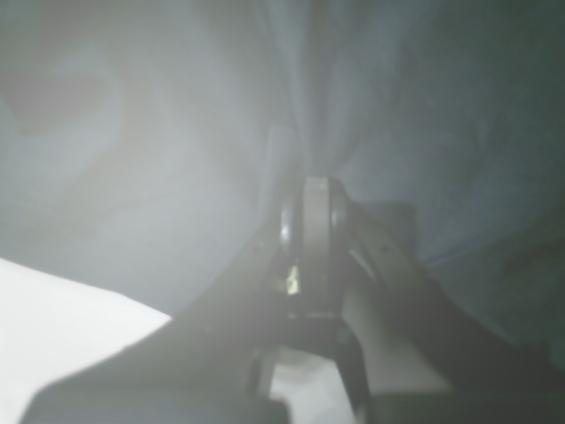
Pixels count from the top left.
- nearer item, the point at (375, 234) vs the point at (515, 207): point at (375, 234)
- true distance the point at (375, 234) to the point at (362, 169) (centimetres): 6.1
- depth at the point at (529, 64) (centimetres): 13.1
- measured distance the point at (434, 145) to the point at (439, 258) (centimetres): 5.0
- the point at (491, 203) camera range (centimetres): 13.6
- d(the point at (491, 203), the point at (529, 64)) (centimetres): 6.3
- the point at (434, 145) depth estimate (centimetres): 13.9
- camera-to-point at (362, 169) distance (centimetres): 14.0
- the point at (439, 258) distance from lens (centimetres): 13.7
